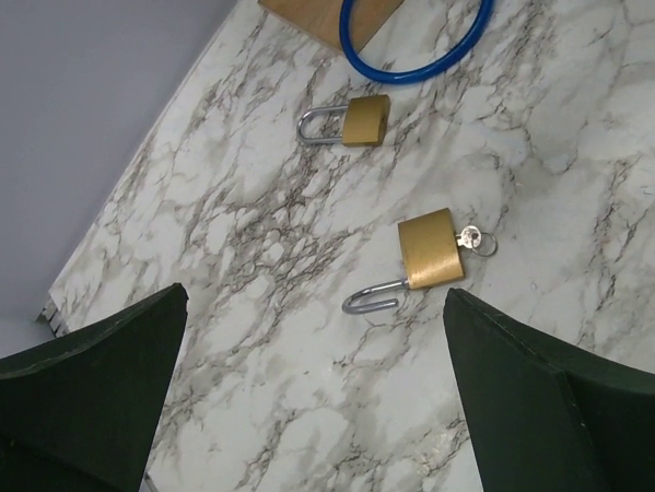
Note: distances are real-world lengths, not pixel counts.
A straight line from the spot at x=597, y=484 to the spot at x=386, y=371 would be 0.330m long.
The spot at x=4, y=448 appears at a camera distance of 0.067m.
Relative to the camera, the spot at x=597, y=484 sits at a depth of 0.069m.
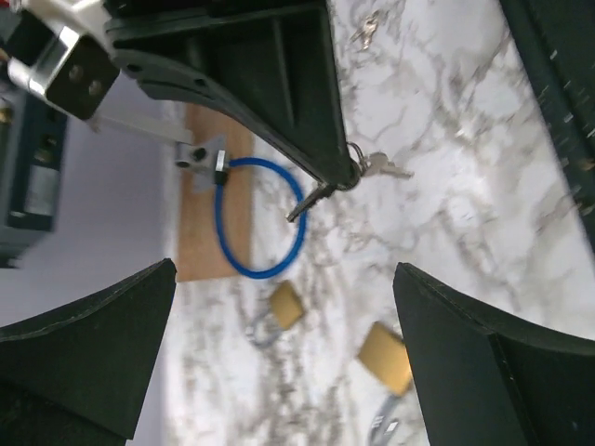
A straight line from the spot at x=454, y=126 to the spot at x=233, y=116 would be 0.298m long.
The spot at x=487, y=366 appears at a camera distance of 0.079m.
Relative to the camera, the spot at x=233, y=116 sits at a depth of 0.192m.
